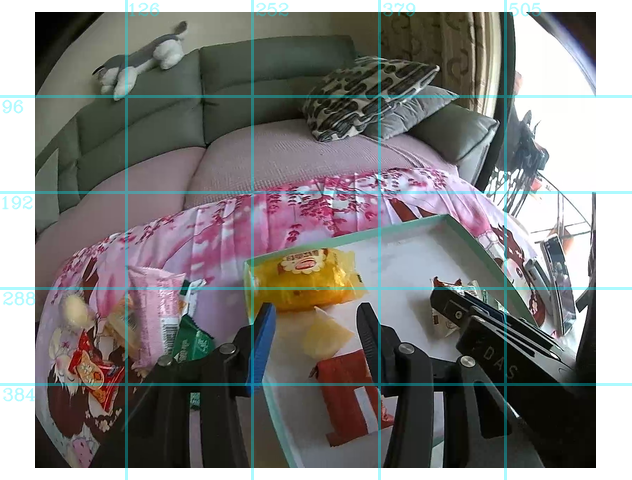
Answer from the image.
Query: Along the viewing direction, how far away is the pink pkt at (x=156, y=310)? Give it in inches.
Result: 5.7 in
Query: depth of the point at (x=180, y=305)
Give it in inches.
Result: 7.4 in
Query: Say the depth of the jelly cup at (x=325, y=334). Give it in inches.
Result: 6.3 in
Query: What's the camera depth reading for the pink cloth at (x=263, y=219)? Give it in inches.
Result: 12.0 in
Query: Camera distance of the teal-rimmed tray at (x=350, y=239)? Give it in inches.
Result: 9.8 in
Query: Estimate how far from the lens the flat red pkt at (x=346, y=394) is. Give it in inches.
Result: 5.2 in
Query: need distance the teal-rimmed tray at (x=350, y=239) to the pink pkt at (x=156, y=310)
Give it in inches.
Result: 8.5 in
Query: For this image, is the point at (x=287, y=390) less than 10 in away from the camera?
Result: yes
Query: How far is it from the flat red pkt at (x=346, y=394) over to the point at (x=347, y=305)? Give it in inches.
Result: 3.8 in
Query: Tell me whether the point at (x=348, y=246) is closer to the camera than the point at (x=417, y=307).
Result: no
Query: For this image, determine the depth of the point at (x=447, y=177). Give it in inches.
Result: 16.5 in
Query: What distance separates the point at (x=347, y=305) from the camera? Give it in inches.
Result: 8.4 in
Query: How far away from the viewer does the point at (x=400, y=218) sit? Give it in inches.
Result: 12.3 in
